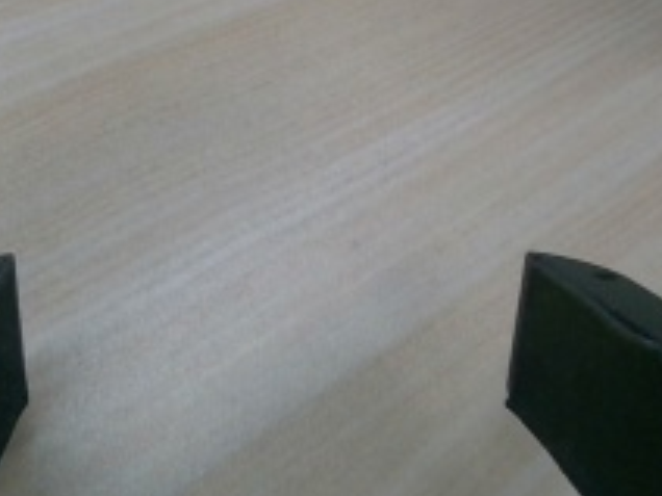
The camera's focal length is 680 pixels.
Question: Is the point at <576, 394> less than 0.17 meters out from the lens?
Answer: Yes.

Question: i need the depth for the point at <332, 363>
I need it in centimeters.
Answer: Approximately 12.3 centimeters.

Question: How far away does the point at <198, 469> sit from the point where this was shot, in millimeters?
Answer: Maybe 107 millimeters.

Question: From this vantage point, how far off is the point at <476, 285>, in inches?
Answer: The camera is 5.5 inches from the point at <476, 285>.

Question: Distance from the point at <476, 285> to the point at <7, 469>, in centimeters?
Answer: My estimate is 9.2 centimeters.

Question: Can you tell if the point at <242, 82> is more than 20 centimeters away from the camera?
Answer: No.

